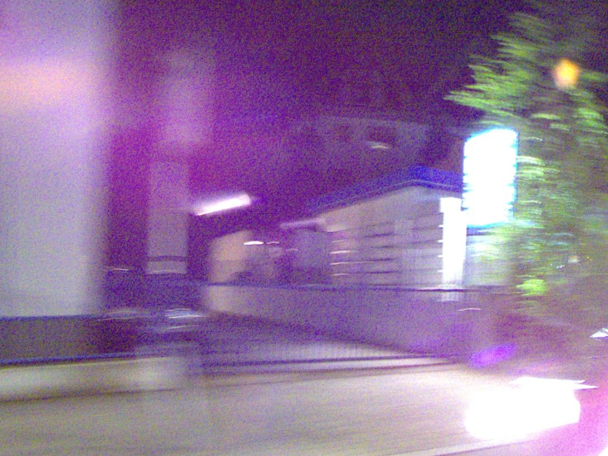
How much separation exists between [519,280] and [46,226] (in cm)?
831

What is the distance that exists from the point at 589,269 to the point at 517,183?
1.88m

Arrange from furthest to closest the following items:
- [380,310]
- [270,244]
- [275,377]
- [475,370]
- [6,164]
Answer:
[270,244] > [380,310] > [6,164] > [475,370] > [275,377]

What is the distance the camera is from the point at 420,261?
1340 cm

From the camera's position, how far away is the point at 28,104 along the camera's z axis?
405 inches

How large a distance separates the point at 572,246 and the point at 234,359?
19.5 ft

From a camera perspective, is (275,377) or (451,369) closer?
(275,377)

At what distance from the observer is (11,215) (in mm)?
10029

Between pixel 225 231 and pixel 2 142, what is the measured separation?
57.1ft

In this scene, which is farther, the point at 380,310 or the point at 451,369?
the point at 380,310

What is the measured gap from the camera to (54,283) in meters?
10.2

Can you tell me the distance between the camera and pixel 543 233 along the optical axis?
31.0 feet

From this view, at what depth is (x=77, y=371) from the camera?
780 cm

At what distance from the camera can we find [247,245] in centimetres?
2471

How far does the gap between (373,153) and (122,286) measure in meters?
29.0

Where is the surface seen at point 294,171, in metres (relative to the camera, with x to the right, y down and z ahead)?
(-0.44, -2.85, 32.19)

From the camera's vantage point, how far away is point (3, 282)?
9932 millimetres

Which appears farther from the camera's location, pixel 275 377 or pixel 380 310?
pixel 380 310

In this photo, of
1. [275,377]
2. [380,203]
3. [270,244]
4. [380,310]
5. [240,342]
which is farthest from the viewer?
[270,244]

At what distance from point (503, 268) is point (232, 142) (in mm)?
23270

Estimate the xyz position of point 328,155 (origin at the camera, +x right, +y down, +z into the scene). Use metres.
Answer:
(1.68, -4.46, 38.74)

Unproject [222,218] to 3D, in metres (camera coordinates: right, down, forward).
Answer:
(-4.17, -0.45, 32.19)

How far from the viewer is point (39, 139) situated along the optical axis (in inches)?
405
